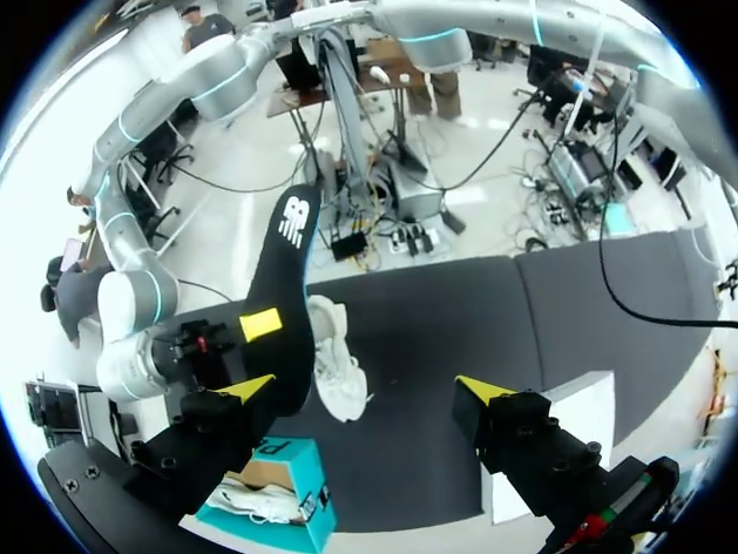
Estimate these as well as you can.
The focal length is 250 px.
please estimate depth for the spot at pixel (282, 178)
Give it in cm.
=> about 182.2 centimetres
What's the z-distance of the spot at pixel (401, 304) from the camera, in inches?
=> about 23.2 inches
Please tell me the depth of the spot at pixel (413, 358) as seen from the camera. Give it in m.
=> about 0.544 metres
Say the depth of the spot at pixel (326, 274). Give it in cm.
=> about 136.5 centimetres
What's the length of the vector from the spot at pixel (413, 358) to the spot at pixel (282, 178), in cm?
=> about 180.6 centimetres
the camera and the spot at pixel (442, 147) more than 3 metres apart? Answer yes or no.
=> no
